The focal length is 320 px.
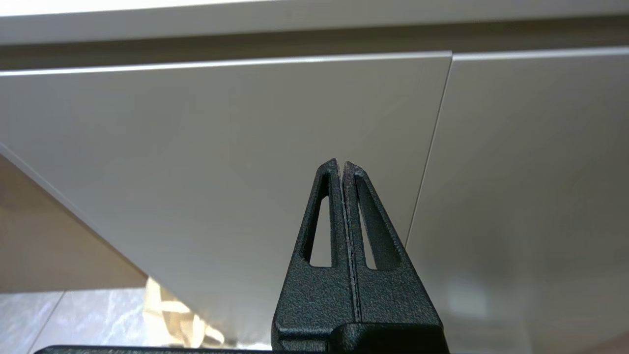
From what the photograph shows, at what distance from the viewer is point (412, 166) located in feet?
1.214

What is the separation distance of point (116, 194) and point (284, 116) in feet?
1.118

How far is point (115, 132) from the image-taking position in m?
0.387

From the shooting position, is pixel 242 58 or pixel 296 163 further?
pixel 296 163

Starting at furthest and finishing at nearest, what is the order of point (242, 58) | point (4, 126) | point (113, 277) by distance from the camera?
point (113, 277)
point (4, 126)
point (242, 58)

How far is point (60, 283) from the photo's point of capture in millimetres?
1097

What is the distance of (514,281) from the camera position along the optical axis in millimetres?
568

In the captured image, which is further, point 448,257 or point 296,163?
point 448,257

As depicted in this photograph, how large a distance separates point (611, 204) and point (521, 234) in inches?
4.20

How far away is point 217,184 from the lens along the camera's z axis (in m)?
0.448

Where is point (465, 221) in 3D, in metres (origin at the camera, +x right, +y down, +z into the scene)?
(0.210, 0.056, 0.444)

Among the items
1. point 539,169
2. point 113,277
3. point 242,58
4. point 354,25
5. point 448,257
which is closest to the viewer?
point 354,25

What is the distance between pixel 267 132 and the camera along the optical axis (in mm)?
356

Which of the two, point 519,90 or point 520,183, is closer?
point 519,90

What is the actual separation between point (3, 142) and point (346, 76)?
476 mm

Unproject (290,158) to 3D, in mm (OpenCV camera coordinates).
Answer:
(-30, -27, 385)

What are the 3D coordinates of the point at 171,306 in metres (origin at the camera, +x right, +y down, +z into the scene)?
(-0.410, 0.357, 0.906)

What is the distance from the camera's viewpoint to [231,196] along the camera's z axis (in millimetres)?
469

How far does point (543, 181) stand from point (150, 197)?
0.539 meters

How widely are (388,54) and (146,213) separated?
0.472 meters

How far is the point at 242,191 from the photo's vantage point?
45.4 cm

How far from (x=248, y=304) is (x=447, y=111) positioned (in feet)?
2.342

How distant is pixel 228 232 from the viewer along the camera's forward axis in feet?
1.834
